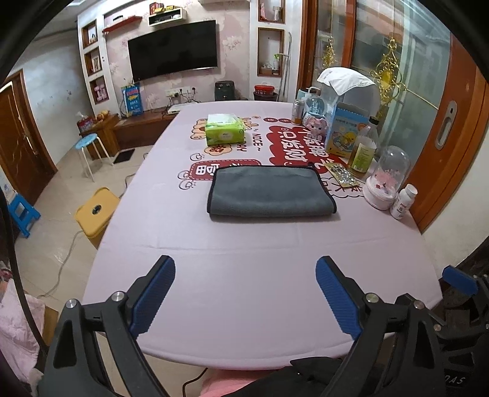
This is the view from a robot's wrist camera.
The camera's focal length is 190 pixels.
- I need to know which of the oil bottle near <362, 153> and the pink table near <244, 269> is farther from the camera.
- the oil bottle
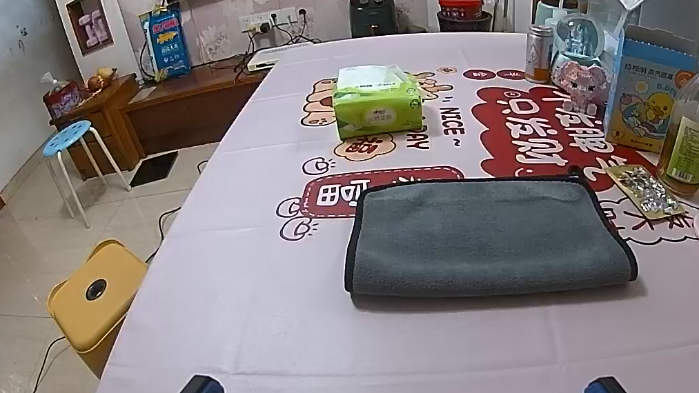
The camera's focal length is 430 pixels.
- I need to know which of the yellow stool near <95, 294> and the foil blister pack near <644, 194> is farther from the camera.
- the yellow stool
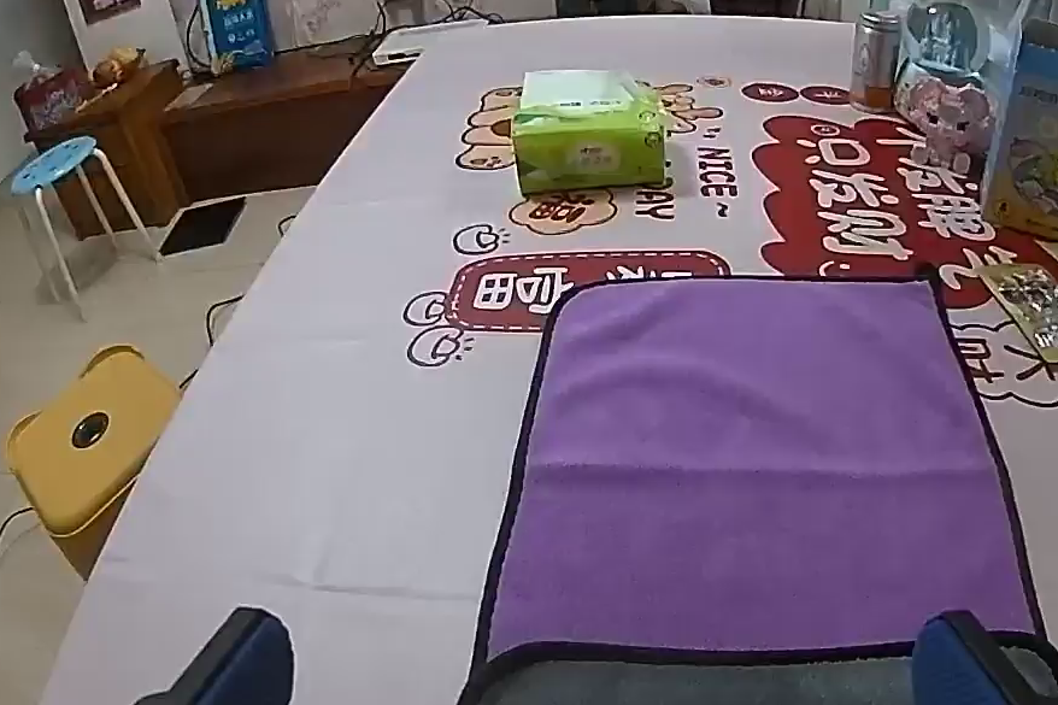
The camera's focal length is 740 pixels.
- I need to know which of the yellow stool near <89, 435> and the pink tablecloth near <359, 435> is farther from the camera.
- the yellow stool
